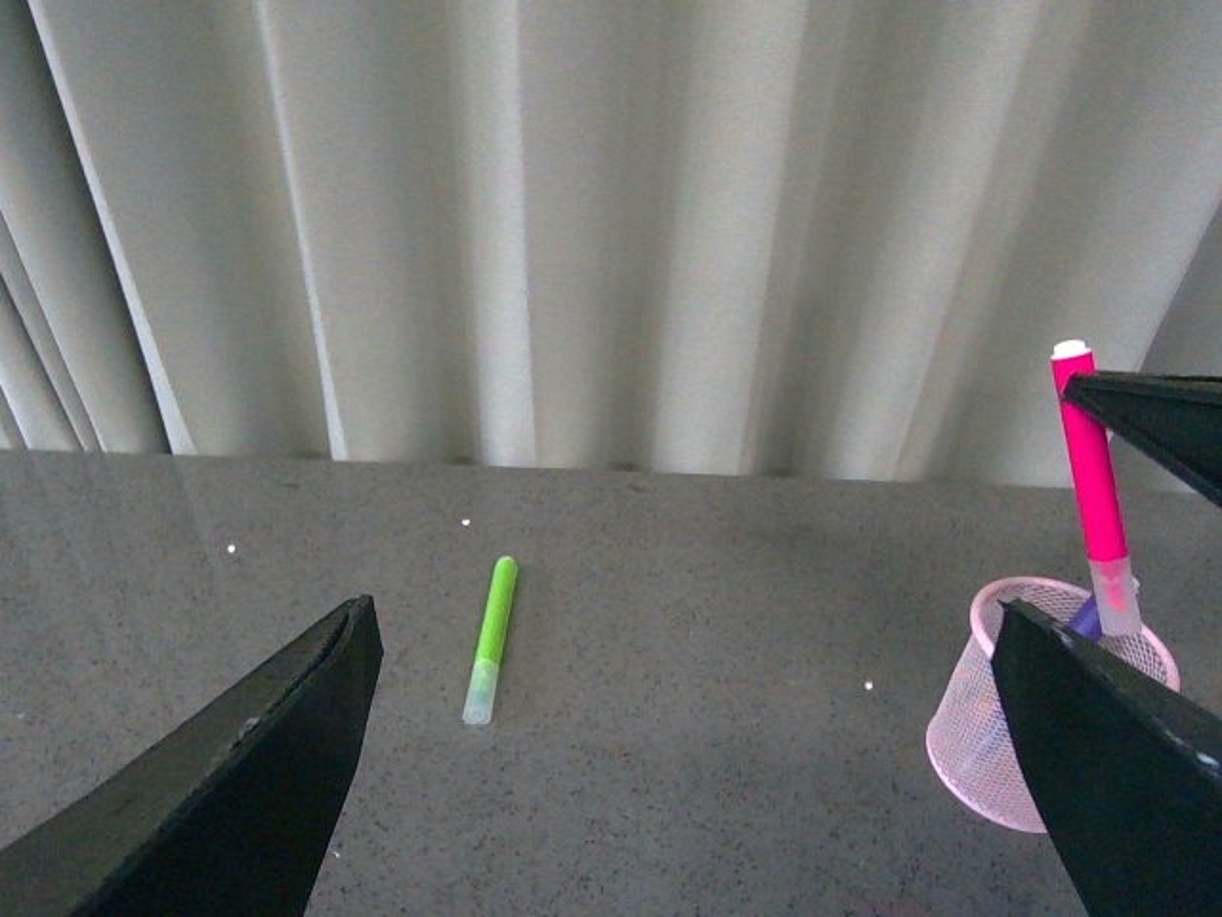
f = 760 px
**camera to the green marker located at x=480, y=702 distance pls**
Depth: 43 cm.

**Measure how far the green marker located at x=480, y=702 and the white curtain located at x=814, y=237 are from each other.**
About 41 cm, straight-line.

